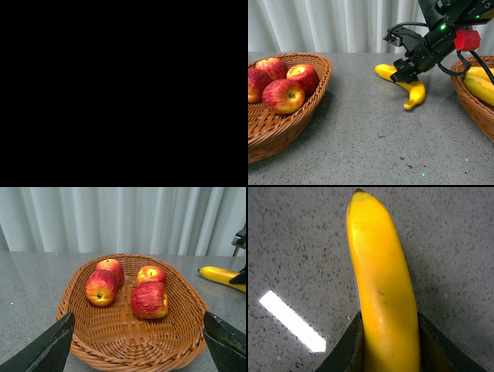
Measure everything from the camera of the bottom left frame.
Is the apples @ (148, 299) beyond where the jaws end up after a 6cm advance along their pointing direction? yes
For alignment with the apples @ (148, 299), would you move the gripper left or right? right
